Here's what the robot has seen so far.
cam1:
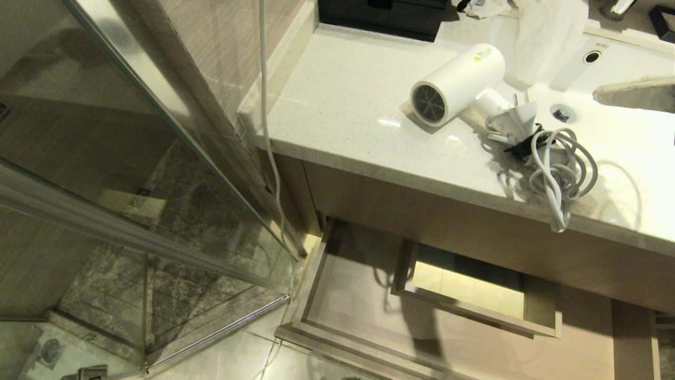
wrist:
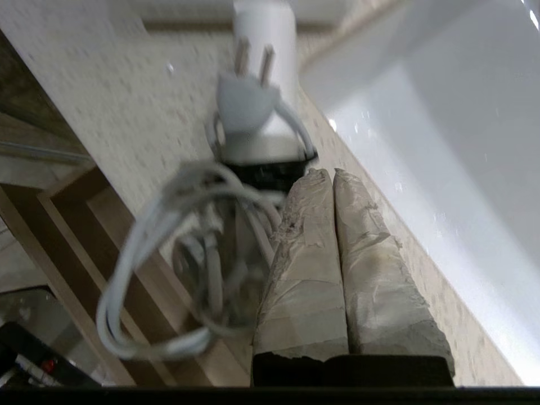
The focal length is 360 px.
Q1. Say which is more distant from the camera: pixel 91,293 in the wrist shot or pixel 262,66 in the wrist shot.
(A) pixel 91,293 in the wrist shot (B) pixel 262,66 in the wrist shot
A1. A

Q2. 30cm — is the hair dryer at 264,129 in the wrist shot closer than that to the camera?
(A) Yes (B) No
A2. A

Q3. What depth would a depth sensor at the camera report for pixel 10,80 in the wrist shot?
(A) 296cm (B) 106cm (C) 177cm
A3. B

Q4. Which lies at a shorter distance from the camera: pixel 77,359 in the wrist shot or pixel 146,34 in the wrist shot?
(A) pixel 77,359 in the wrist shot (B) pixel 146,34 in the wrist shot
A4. B

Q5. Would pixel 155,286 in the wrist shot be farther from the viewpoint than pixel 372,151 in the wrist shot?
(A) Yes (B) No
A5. A

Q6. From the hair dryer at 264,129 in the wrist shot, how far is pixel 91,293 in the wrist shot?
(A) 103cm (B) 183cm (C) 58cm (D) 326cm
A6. C

